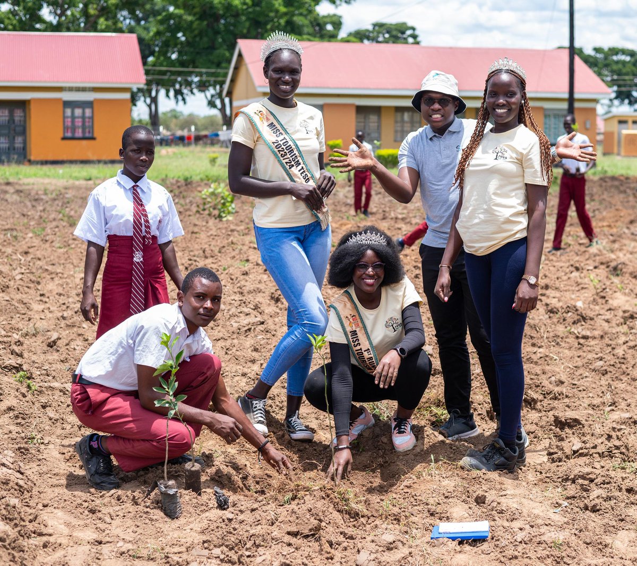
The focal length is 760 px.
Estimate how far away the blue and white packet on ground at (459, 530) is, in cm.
341.4
